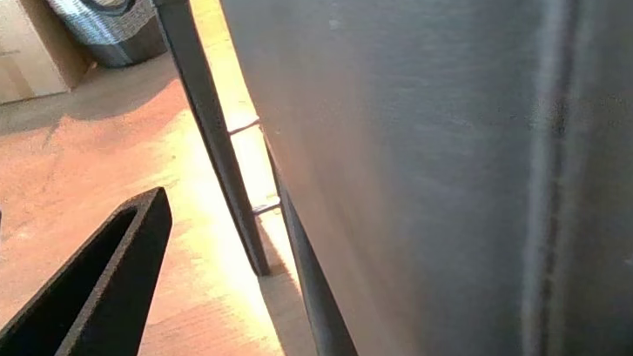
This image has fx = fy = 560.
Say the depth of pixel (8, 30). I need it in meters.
It's roughly 1.678 meters from the lens.
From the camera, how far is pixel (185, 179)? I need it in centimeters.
Roughly 136.5 centimeters from the viewpoint.
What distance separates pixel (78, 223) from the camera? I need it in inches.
Maybe 52.2 inches.
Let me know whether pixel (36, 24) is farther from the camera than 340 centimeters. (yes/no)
No
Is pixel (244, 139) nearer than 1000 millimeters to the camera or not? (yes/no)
No
